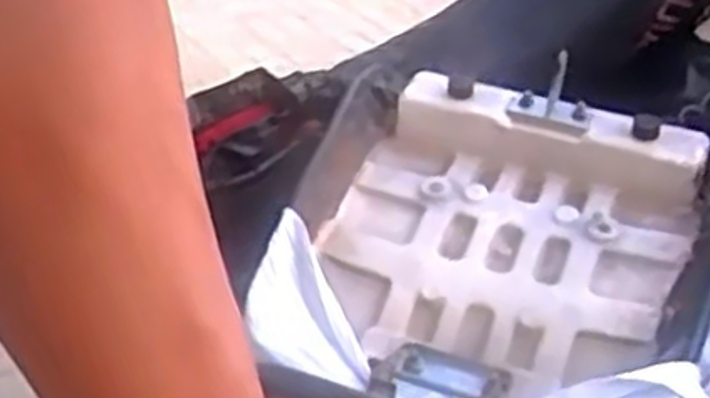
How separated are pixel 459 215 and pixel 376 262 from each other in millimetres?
70

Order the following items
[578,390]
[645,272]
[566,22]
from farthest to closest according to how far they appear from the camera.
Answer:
1. [566,22]
2. [645,272]
3. [578,390]

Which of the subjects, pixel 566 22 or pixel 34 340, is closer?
pixel 34 340

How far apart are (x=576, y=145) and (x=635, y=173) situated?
4.7 cm

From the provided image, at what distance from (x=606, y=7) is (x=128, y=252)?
709mm

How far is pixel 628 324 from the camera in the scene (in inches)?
27.63

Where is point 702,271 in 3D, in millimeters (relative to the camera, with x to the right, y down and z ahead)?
(221, 46, 706)

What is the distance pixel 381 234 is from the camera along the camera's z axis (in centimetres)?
78.5

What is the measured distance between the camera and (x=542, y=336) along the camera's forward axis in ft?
2.321

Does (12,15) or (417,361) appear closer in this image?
(12,15)

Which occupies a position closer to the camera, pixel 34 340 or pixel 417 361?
pixel 34 340

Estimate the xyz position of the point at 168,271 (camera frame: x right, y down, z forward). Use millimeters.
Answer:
(-53, 21, 313)

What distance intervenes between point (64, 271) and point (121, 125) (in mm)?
44

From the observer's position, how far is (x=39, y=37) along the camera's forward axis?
29.4 cm

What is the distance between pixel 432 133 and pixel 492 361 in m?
0.228

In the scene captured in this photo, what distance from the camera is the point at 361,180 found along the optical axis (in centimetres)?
82.2

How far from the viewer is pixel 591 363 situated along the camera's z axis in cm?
68.5

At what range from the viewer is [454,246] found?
76.6 cm

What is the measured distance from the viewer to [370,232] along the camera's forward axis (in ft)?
2.573

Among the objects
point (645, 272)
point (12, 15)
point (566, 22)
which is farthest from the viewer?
point (566, 22)

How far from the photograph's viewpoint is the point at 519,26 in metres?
0.976

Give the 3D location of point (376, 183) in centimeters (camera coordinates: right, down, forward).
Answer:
(1.6, -1.1, 81.9)

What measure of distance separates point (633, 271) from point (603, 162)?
98 mm
